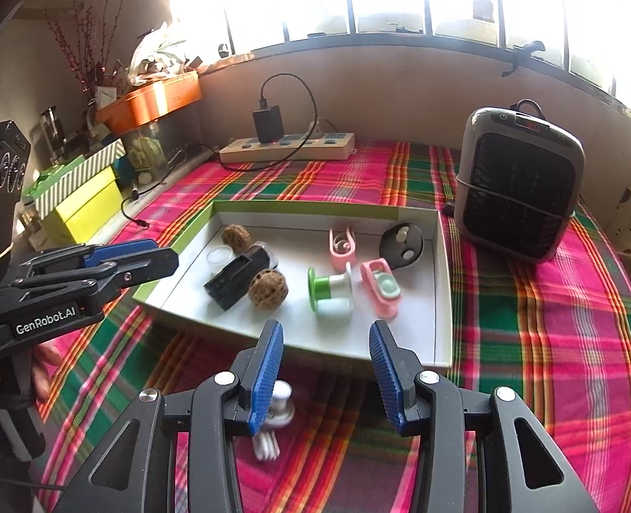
1. Is pixel <314, 97> located more distant from the camera compared to pixel <528, 222>? Yes or no?
Yes
2. How much distance lies between pixel <528, 222> and pixel <387, 80>, point to point, in centimetres? Reply in plain English.
37.3 centimeters or so.
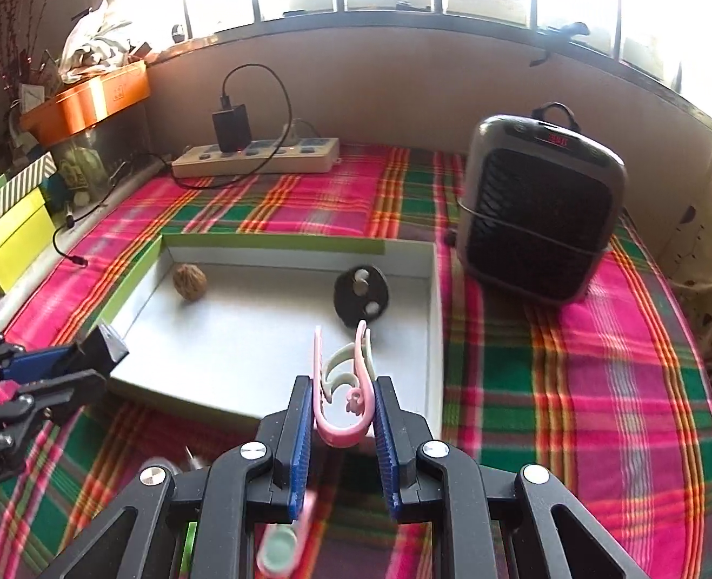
3. Is pixel <553, 175> located more distant from the camera compared to pixel <592, 112>? Yes or no?
No
4. How much distance lies between pixel <614, 327> and pixel <553, 175>, point to point, in centimetres? Reply in plain English.
15.0 centimeters or so.
